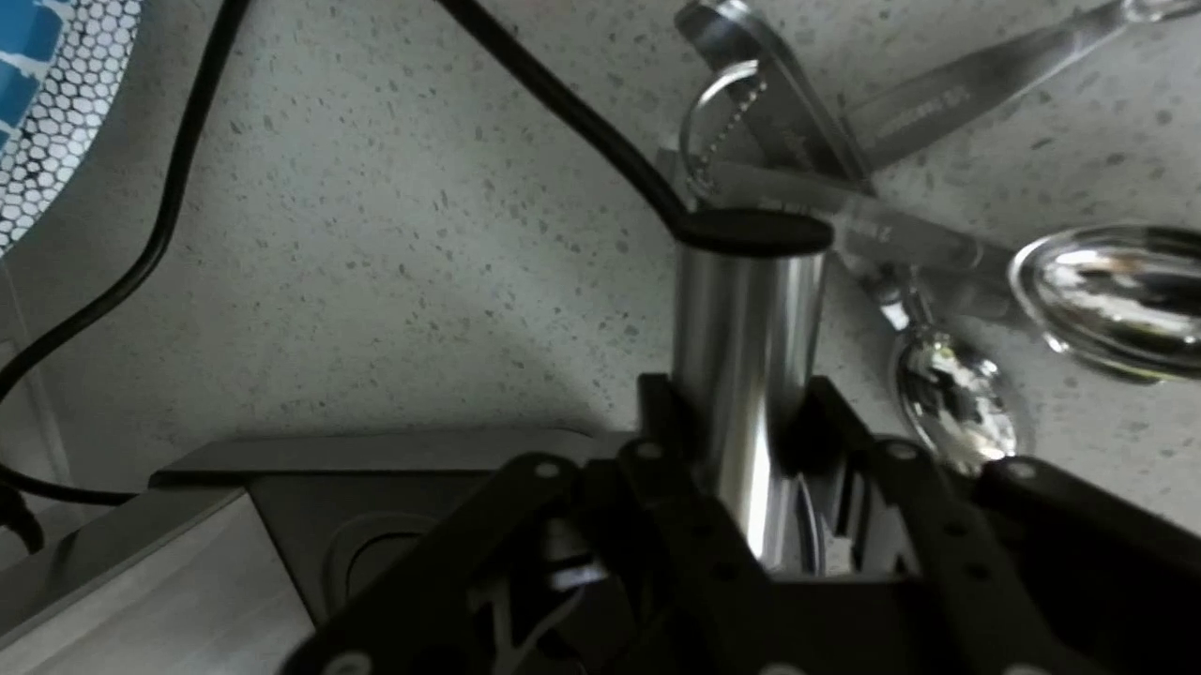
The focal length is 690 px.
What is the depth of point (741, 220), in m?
0.146
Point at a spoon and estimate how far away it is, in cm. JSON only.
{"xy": [1107, 277], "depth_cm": 14.0}
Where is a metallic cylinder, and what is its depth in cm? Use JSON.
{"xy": [748, 296], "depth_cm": 13.5}
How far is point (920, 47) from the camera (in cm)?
15.2
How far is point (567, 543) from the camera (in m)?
0.117
